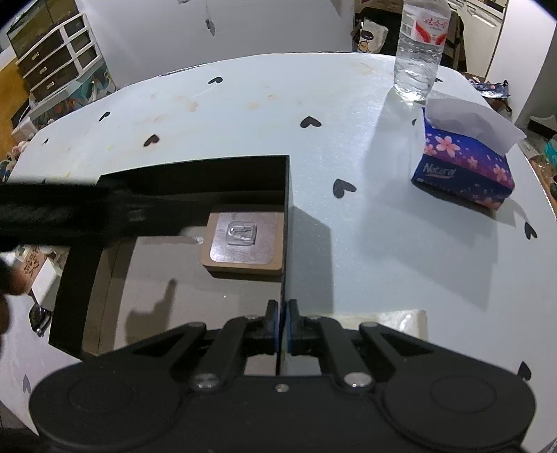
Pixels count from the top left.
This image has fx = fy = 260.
The blue tissue box at (463, 163) or the white table at (243, 115): which one is nearer the camera? the blue tissue box
Determine whether the spot at (413, 164) is located at a distance greater than 10 cm from the camera. True or false? true
What depth does the camera see the spot at (325, 58) at? Roughly is fine. 41 cm
Less than 10 cm between the lens and the spot at (416, 311)? True or false? false
The spot at (374, 139) is how far from the camera? Roughly is fine. 29 cm
Does the spot at (217, 279) appear closer to the camera than the spot at (117, 64) in this picture? True or false? true
Tell me if the spot at (207, 205) is beyond 10 cm from the camera. True or false? true
